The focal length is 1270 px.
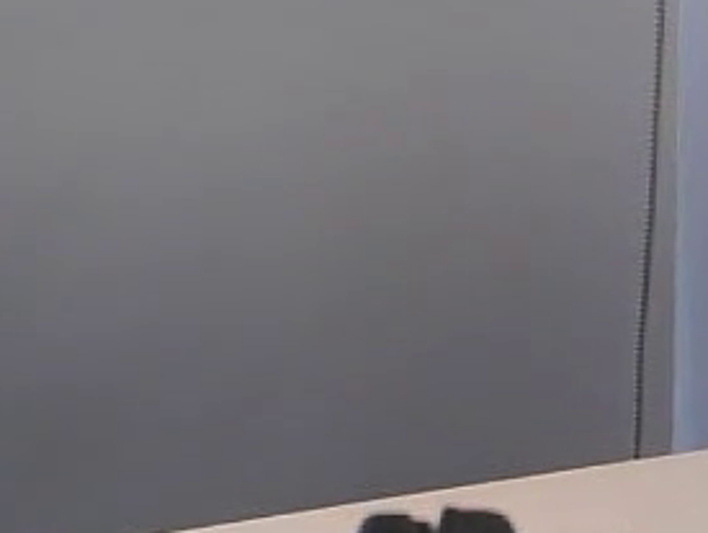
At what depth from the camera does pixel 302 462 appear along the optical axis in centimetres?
99.8

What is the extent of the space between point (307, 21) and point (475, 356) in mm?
295

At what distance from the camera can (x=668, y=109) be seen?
0.99 meters

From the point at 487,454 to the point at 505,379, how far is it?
0.07 meters

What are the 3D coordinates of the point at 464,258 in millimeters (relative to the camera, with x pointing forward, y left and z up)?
(989, -87, 6)

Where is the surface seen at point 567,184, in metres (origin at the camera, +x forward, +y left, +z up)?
(0.994, -0.169, 0.065)

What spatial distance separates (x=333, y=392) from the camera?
99.0 cm

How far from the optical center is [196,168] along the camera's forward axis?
92.5 centimetres

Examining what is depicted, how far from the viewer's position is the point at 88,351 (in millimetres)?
939

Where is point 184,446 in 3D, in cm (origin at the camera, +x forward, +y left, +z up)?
(97.3, 12.8, -13.6)

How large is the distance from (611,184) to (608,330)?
123mm

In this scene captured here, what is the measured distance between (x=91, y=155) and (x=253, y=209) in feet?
0.40

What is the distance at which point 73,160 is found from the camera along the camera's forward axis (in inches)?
35.64

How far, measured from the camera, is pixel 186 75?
2.980 feet

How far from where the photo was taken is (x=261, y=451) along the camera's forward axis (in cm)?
98.8

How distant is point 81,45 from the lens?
0.89m

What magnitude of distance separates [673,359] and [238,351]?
364 mm

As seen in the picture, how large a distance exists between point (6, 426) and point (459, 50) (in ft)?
1.41
